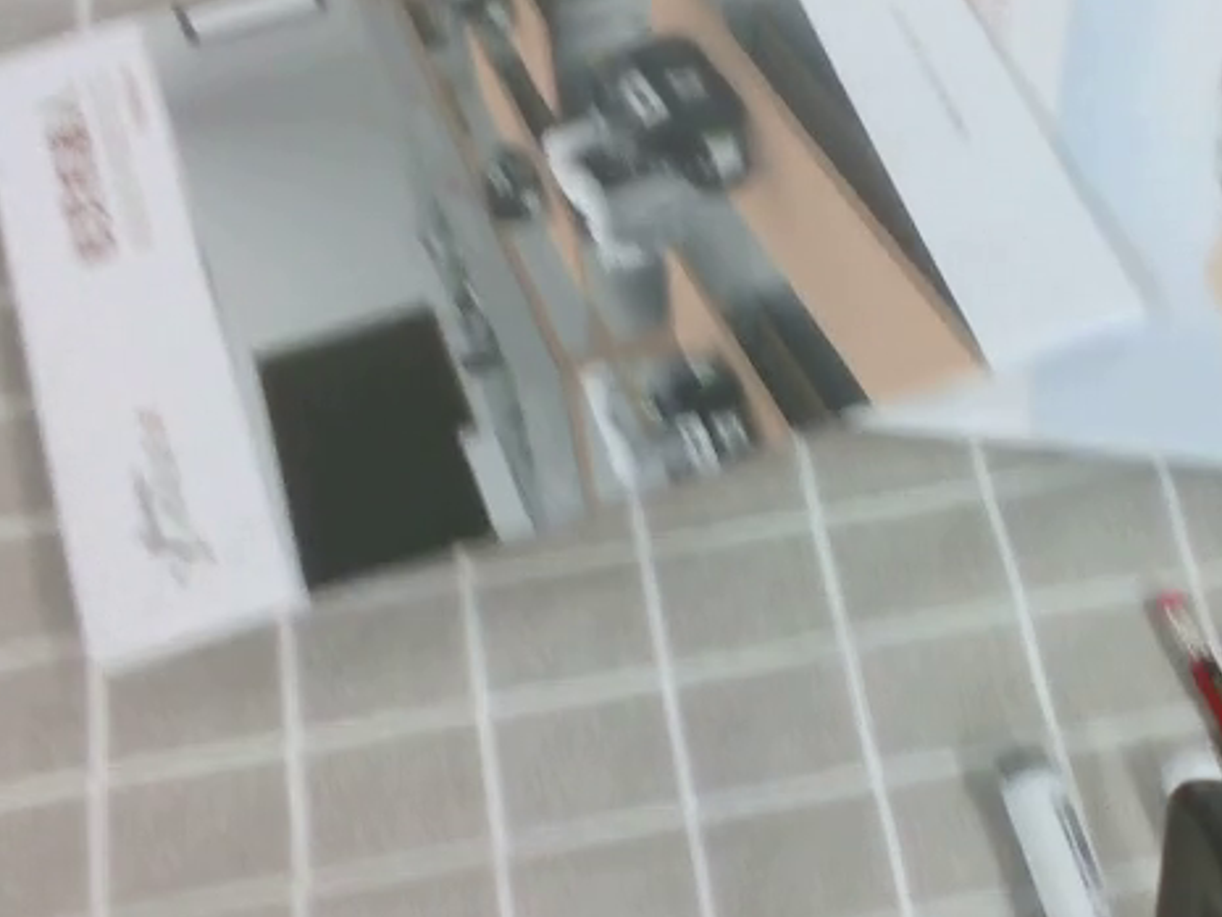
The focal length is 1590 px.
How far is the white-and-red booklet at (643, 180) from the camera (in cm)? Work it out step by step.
Actual span ≈ 29.6 cm
Edges: (29, 371), (1008, 68)
Span in pixels = √((1008 - 29)² + (371 - 68)²) = 1025 px
Distance = focal length · actual span / span in pixels = 1590 · 29.6 / 1025 = 45.9 cm
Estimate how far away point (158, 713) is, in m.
0.412
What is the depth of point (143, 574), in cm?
40.8
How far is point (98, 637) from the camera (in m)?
0.401
